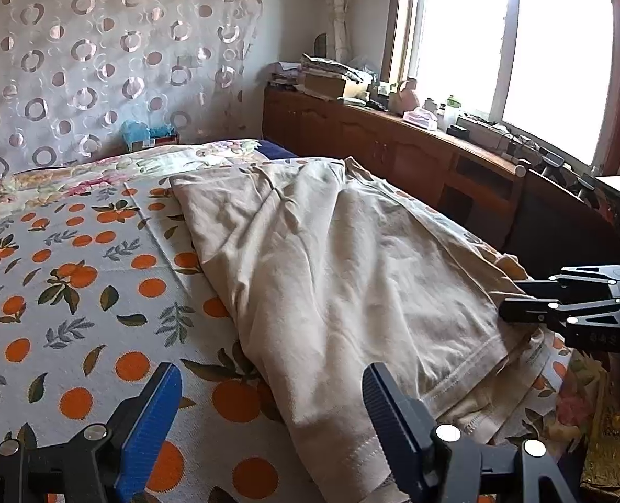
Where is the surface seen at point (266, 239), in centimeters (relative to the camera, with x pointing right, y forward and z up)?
(-3.3, 25.0, 1.0)

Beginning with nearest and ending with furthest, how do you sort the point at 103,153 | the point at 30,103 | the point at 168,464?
the point at 168,464
the point at 30,103
the point at 103,153

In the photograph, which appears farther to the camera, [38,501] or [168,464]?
[168,464]

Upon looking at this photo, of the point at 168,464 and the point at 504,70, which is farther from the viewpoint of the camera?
the point at 504,70

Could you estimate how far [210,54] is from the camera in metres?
1.710

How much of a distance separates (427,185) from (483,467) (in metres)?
1.469

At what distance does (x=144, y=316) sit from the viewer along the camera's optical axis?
0.604ft

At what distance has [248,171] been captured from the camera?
1.219 feet

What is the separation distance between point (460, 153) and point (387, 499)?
1.376 metres

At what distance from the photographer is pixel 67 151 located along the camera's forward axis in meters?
1.456

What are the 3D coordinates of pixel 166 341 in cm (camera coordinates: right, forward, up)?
(-8.4, 17.2, -5.2)

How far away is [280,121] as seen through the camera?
206.7 cm

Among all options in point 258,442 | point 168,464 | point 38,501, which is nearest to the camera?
point 38,501

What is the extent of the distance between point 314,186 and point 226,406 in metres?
0.256

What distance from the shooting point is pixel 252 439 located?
0.134 meters

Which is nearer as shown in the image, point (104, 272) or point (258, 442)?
point (258, 442)

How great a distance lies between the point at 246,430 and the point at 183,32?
212.6cm

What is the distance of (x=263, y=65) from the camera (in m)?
1.982

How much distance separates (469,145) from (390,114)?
18.08 inches

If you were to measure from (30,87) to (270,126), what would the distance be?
160.8cm

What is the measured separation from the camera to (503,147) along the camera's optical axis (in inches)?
52.29

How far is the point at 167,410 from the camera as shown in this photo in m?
0.089

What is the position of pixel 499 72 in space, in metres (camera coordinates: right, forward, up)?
(1.024, 1.310, 0.973)
